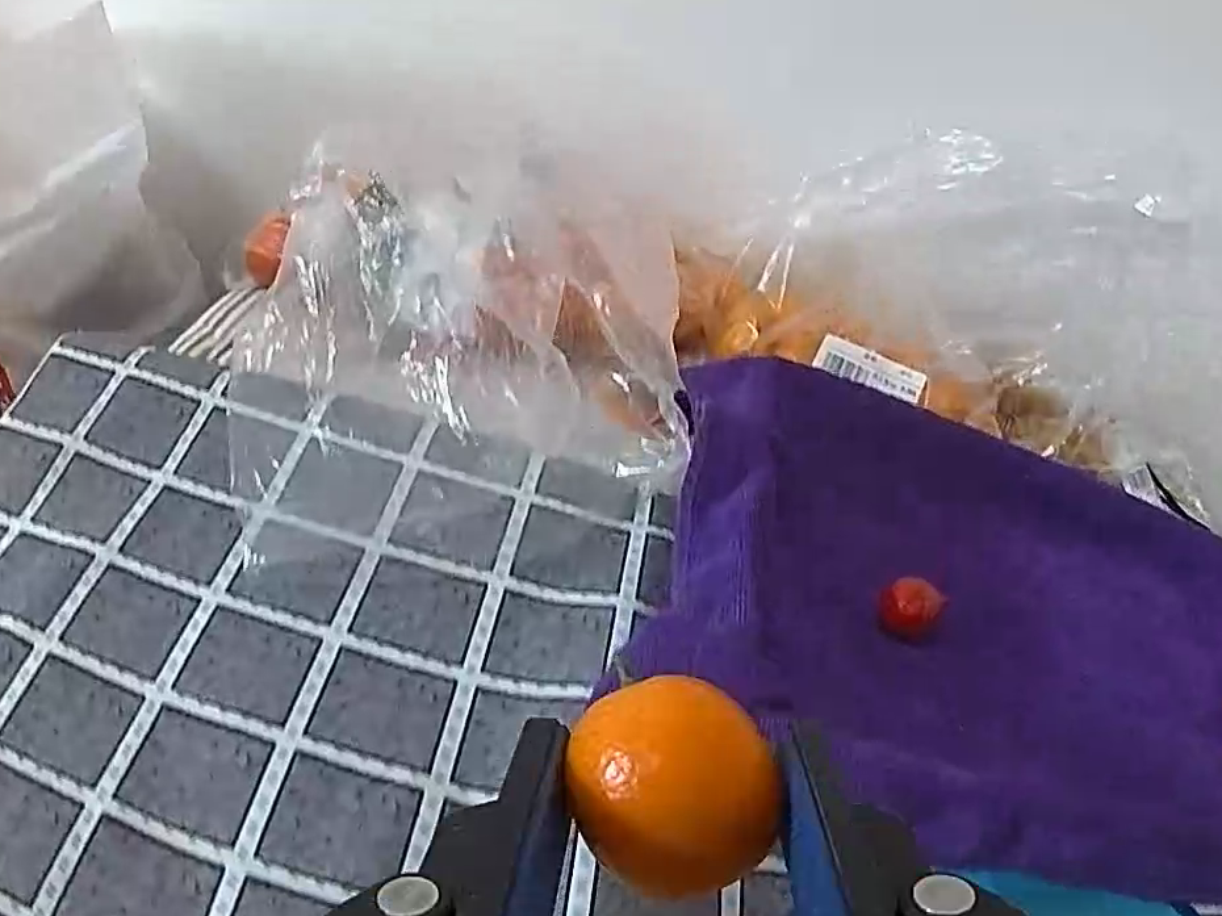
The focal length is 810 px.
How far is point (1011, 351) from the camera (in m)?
0.433
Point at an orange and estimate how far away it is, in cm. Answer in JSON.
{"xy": [673, 778], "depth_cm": 10.1}
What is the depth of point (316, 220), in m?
0.290
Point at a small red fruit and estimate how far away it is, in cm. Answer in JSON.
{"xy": [907, 607], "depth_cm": 28.1}
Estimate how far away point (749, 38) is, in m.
0.387
